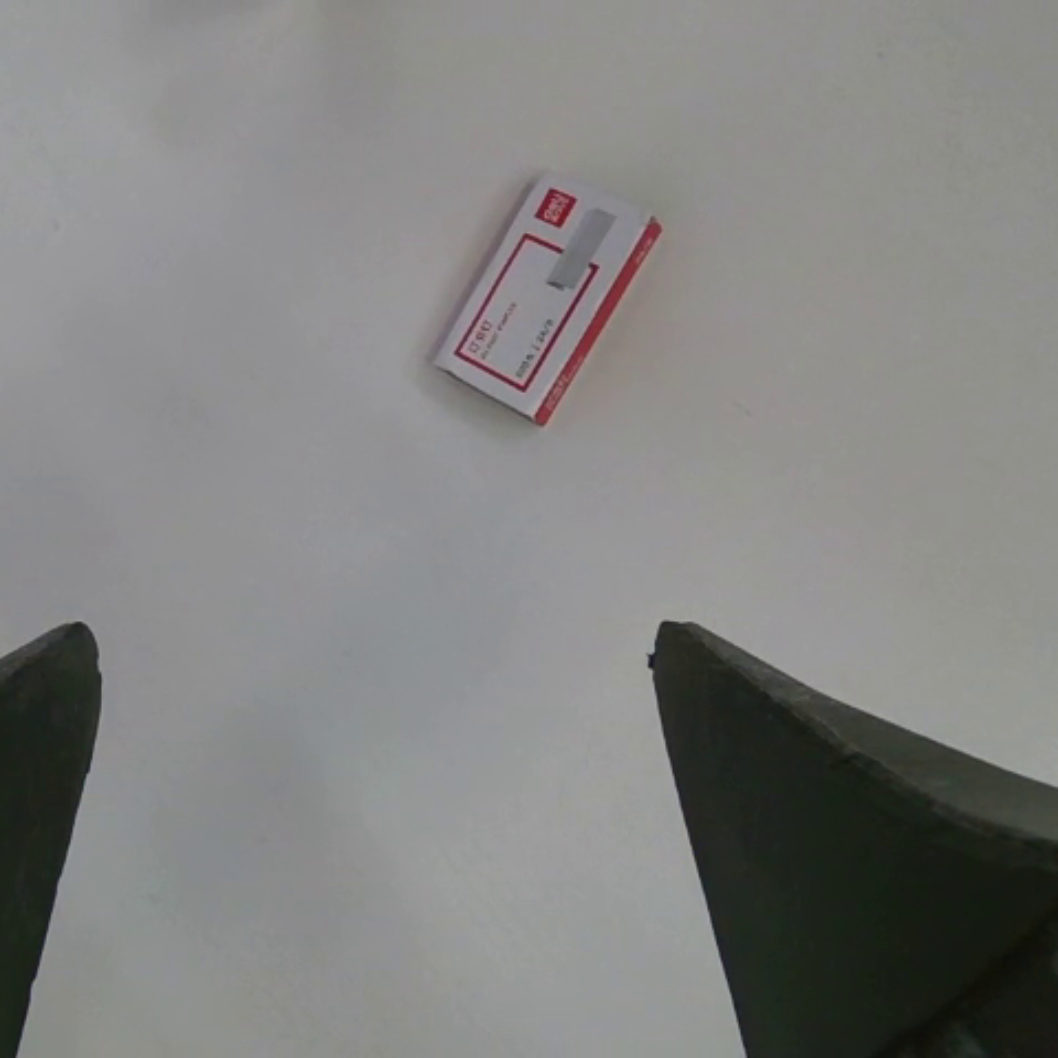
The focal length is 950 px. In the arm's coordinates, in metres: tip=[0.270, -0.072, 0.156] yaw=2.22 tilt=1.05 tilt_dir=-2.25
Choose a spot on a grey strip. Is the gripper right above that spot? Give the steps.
Grey strip: pixel (571, 265)
Going straight down, the gripper lands at: (574, 647)
Gap right in the picture ~ 0.004 m
Gap up in the picture ~ 0.115 m
Picture right, in the arm's axes = (cos(yaw), sin(yaw)) = (cos(2.22), sin(2.22)) = (-0.605, 0.797)
Picture up, in the arm's axes = (-sin(yaw), cos(yaw)) = (-0.797, -0.605)
Move = gap right * picture right + gap up * picture up = 0.004 * (-0.605, 0.797) + 0.115 * (-0.797, -0.605) = (-0.094, -0.066) m
Goal = tip + move = (0.270, -0.072) + (-0.094, -0.066) = (0.176, -0.138) m
Length of the move = sqrt((-0.094)**2 + (-0.066)**2) = 0.115 m
Lined up (within 0.02 m)? 0.115 >= 0.02, so no
